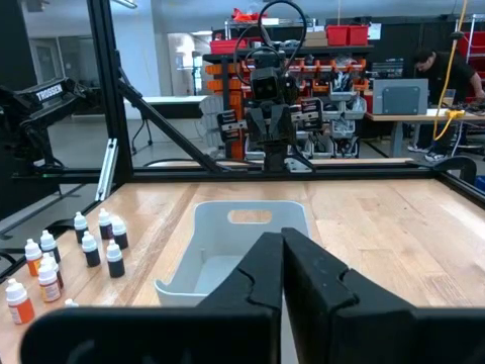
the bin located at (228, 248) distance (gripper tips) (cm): 34.8
